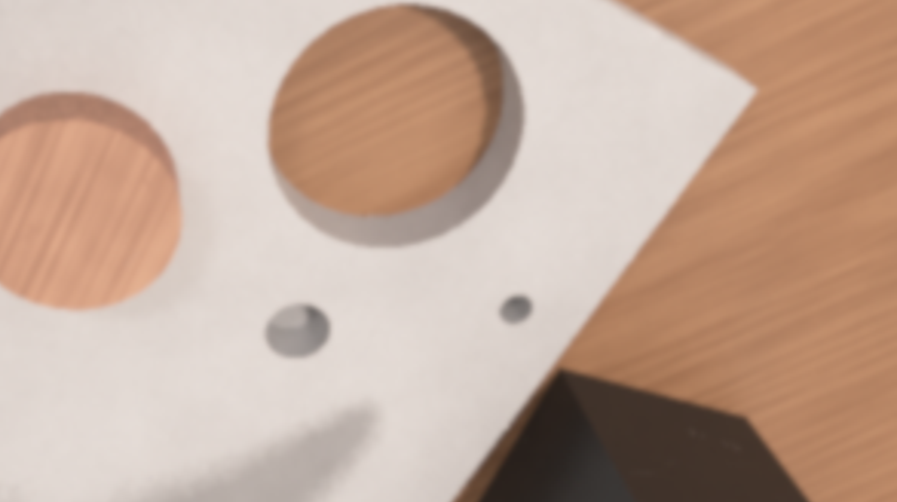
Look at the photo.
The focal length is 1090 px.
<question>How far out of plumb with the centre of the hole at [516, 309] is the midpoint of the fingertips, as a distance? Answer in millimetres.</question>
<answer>39mm</answer>
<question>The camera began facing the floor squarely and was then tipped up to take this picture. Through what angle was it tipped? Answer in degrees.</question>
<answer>34°</answer>
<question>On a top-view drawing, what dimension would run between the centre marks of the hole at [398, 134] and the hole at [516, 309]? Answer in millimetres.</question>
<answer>39mm</answer>
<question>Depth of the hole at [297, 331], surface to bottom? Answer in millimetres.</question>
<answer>9mm</answer>
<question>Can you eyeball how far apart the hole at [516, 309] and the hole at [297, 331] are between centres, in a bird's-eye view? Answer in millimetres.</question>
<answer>36mm</answer>
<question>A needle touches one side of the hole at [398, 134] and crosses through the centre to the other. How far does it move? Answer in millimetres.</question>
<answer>38mm</answer>
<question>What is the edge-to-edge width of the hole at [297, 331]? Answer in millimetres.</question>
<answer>11mm</answer>
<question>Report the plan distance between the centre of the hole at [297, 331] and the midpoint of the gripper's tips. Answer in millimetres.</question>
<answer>5mm</answer>
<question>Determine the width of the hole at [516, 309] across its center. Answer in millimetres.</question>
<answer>6mm</answer>
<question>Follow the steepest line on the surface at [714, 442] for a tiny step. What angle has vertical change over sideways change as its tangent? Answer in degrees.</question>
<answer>90°</answer>
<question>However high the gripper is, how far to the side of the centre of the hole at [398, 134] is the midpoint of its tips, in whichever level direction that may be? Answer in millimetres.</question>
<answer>34mm</answer>
